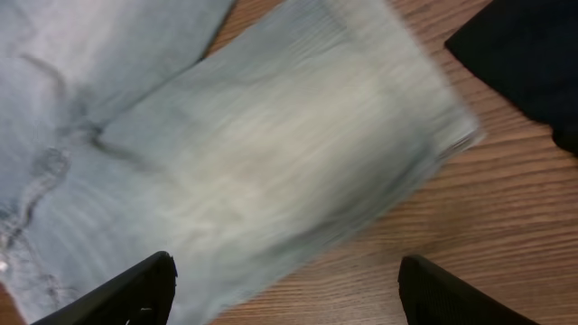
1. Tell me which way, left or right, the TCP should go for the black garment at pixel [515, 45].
right
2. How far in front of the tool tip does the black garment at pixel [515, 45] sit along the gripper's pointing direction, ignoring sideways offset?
around 163 mm
